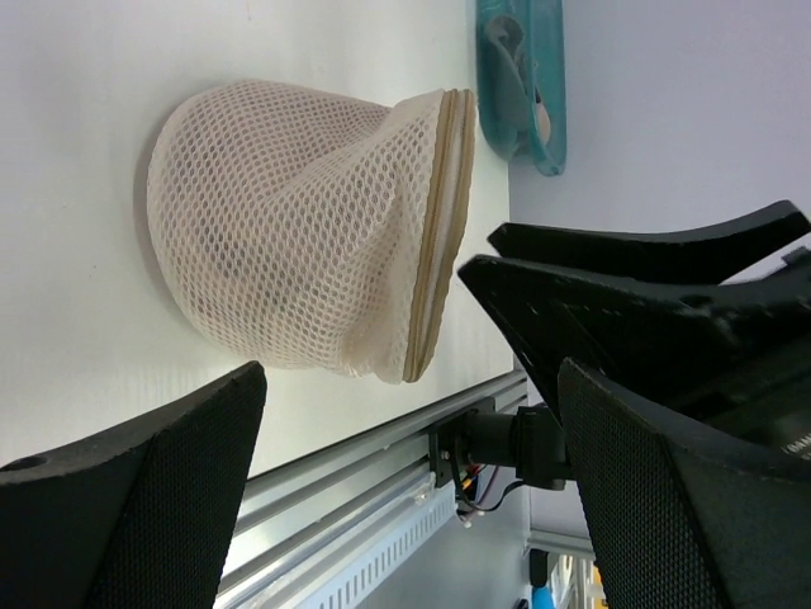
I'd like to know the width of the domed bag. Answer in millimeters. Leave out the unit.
153
